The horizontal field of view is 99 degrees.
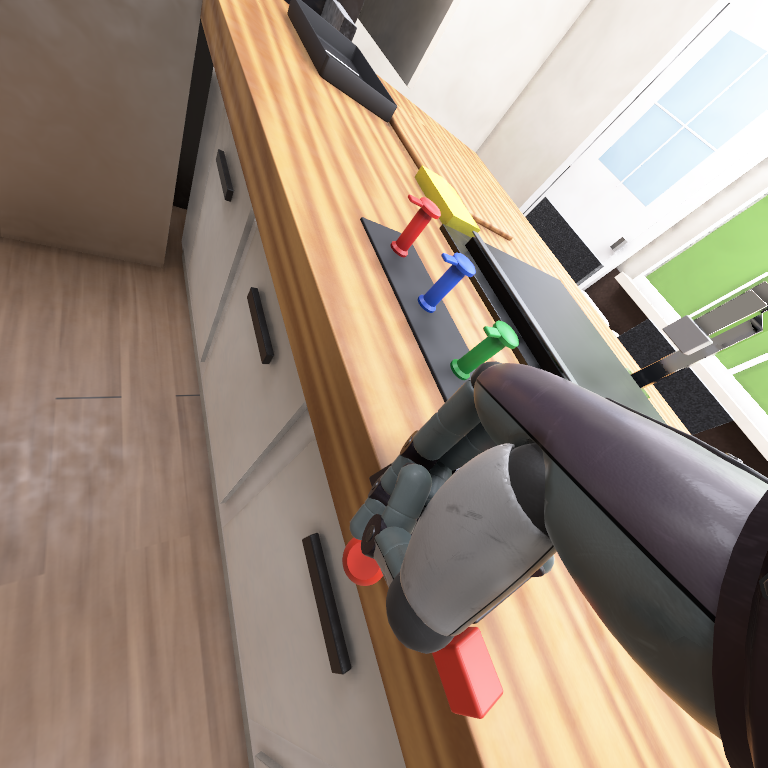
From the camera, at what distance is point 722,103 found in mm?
1715

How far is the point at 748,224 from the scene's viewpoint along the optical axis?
165.1 cm

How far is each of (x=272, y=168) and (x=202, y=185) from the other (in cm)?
85.8

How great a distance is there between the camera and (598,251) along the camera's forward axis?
215.1 centimetres

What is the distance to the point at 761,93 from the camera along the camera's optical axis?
1.61 m

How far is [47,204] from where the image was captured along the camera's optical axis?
99.0 cm

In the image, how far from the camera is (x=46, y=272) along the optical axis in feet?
3.43

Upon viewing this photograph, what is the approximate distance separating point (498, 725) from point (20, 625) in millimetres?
975

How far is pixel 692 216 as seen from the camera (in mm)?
1871

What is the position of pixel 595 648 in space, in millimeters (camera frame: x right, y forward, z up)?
(197, 302, -246)

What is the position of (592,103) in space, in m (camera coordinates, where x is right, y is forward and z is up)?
(1.449, 2.253, 1.950)

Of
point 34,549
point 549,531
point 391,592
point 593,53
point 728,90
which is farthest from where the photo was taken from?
point 593,53

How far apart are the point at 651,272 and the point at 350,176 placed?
2.28 metres

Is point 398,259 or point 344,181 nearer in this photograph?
point 398,259

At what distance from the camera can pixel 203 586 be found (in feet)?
2.82

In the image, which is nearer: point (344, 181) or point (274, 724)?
point (344, 181)

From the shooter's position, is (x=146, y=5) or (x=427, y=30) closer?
(x=146, y=5)

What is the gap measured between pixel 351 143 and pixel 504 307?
448 millimetres

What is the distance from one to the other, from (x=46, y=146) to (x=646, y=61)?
312.1 centimetres

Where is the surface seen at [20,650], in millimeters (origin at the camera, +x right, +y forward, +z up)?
(-729, 650, -534)

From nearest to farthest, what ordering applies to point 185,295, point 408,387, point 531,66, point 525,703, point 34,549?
point 525,703
point 408,387
point 34,549
point 185,295
point 531,66

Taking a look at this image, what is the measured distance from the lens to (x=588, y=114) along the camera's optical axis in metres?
2.27

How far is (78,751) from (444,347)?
103.4 centimetres
